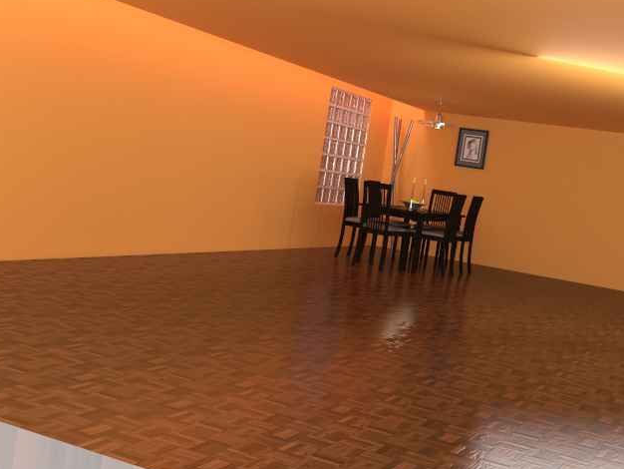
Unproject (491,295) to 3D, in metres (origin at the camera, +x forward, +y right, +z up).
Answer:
(7.40, 1.52, -0.52)

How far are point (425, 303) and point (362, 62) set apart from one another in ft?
6.30

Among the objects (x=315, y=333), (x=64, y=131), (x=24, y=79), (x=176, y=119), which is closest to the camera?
(x=315, y=333)

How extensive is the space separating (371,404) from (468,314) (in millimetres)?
2842

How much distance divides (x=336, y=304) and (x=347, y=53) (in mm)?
1875

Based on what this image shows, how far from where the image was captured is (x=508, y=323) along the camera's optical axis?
597 cm

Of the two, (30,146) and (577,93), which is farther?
(577,93)

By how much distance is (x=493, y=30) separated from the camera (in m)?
4.54

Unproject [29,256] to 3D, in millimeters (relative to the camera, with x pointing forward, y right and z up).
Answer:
(5927, -1825, -141)

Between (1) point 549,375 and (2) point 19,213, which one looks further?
(2) point 19,213

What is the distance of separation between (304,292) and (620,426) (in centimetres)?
288

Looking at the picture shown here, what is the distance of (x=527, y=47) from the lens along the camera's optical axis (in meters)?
4.89

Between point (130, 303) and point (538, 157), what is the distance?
6295mm

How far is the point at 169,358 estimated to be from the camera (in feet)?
12.3

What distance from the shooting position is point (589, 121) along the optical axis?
8678mm

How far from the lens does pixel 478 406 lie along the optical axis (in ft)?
11.8

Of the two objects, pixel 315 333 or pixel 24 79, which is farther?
pixel 24 79

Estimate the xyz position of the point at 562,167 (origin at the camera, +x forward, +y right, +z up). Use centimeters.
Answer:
(977, 283, 76)

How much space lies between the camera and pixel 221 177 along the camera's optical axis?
304 inches

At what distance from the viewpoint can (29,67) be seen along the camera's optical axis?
564 centimetres

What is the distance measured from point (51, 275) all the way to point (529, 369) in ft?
9.34

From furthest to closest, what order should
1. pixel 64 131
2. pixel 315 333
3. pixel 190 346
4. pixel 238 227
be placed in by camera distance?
1. pixel 238 227
2. pixel 64 131
3. pixel 315 333
4. pixel 190 346

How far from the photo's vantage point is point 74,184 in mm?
6167
